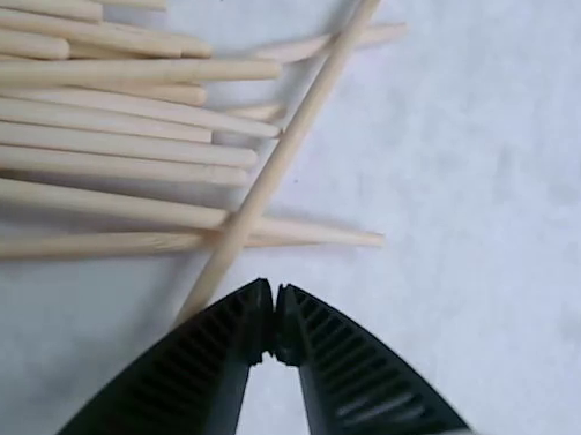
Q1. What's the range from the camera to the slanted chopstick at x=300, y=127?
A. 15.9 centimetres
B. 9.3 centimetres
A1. A

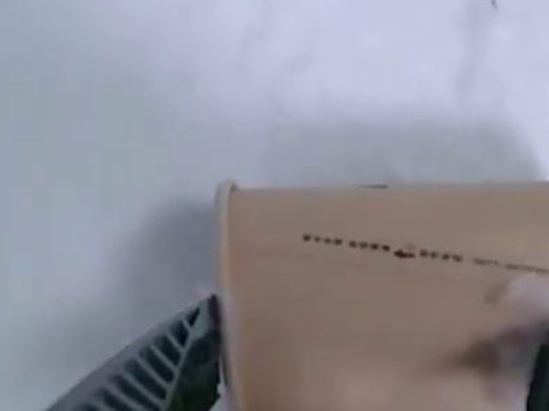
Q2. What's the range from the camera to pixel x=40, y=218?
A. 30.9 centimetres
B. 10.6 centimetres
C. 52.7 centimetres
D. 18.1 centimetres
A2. D

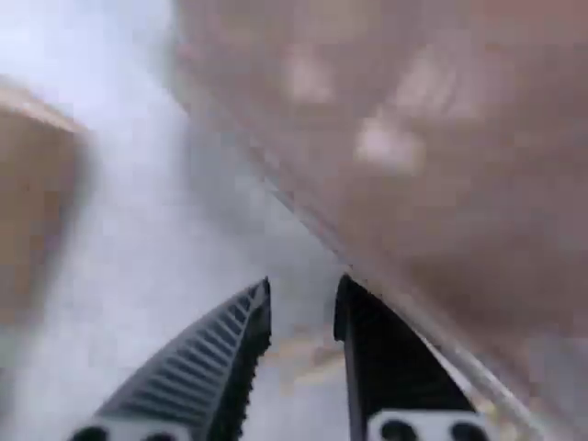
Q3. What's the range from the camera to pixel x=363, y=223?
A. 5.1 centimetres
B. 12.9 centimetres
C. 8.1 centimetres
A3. B

